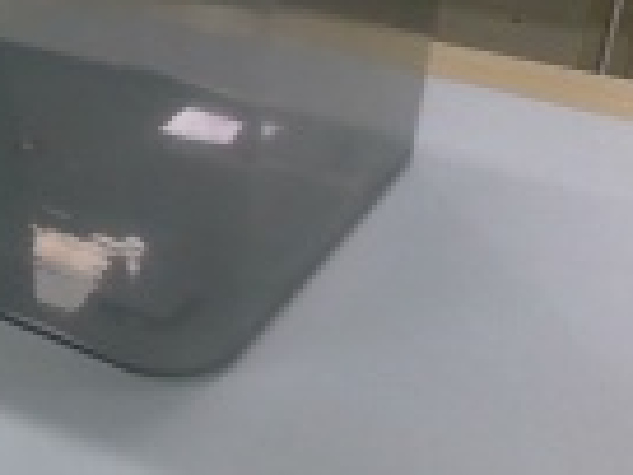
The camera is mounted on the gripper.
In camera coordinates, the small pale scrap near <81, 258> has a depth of 23.1 centimeters.
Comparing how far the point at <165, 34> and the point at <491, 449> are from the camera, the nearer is the point at <165, 34>.
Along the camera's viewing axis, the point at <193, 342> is 23.7 centimeters out.
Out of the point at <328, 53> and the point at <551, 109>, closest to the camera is the point at <328, 53>.
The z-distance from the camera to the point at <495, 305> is 28.2 centimeters.
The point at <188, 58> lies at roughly 19.8 centimeters from the camera.
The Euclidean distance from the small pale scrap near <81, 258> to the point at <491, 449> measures 10.0 centimeters.
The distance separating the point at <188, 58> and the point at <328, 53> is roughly 5.5 centimeters.
